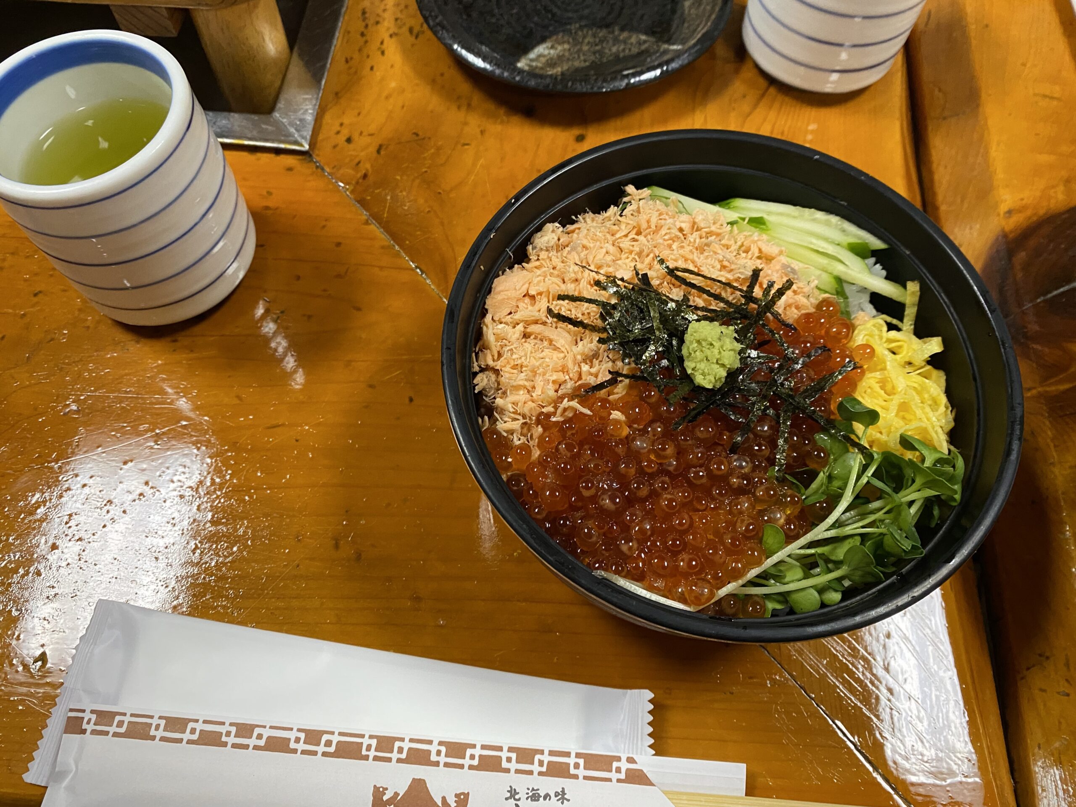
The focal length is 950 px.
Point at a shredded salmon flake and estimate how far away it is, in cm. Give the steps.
Pixel: (563, 262)
Edge pixels: (476, 373), (756, 233)
Span in the image = sqrt((756 - 476)^2 + (373 - 233)^2) = 313 px
Real span: about 10.0 cm
Depth = focal length * real span / span in the image = 950 * 10.0 / 313 = 30.4 cm
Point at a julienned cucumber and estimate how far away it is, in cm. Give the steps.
Pixel: (803, 240)
Edge pixels: (652, 186), (906, 292)
Span in the image = sqrt((906 - 652)^2 + (292 - 186)^2) = 275 px
Real span: about 9.2 cm
Depth = focal length * real span / span in the image = 950 * 9.2 / 275 = 31.8 cm
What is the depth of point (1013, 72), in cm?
37.6
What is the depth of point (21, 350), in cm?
32.2
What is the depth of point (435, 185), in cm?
35.9
